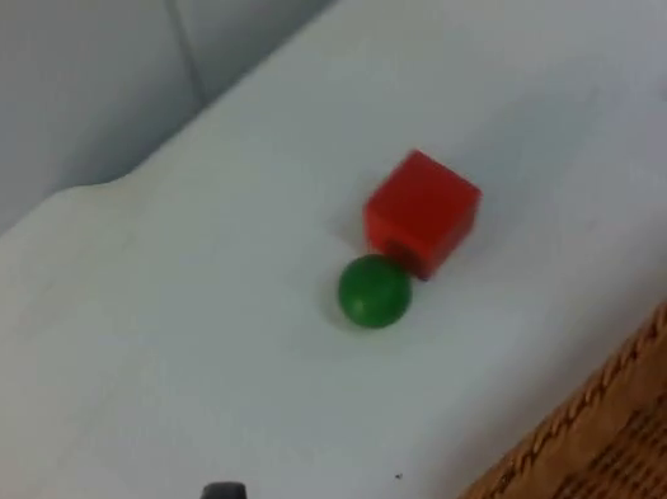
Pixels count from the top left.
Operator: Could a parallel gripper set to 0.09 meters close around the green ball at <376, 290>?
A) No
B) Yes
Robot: B)
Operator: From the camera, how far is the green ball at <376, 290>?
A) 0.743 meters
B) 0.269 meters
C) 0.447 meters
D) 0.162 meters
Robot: C)
